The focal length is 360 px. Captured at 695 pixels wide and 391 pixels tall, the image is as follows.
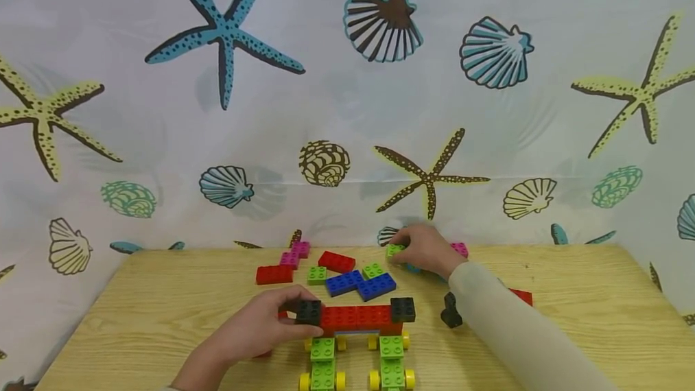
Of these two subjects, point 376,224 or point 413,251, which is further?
point 376,224

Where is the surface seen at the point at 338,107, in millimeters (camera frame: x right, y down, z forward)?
(-12, -140, 527)

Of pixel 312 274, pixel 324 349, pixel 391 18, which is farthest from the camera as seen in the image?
pixel 312 274

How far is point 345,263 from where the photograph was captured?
68.7cm

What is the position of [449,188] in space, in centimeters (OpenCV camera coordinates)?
(17.8, -1.3, 62.7)

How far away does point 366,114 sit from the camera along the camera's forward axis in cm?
53.5

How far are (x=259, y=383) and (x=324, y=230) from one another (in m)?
0.302

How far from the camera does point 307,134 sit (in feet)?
1.826

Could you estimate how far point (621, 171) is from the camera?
1.947 feet

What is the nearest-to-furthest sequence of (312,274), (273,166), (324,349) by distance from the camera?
(324,349)
(273,166)
(312,274)

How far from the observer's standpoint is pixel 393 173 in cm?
60.6

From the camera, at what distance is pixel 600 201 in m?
0.639

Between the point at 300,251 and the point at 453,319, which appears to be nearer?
the point at 453,319

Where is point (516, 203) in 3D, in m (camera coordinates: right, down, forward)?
(0.310, 0.016, 0.652)

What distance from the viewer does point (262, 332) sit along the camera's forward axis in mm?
442

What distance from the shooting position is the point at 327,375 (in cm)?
49.8

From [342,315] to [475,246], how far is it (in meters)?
0.358

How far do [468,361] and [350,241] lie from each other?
0.316 metres

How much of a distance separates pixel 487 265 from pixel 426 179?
0.773 feet

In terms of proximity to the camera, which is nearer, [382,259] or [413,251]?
[413,251]

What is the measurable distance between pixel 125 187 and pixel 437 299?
0.571 meters

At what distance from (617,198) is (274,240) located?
647 mm

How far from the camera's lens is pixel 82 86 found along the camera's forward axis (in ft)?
1.673
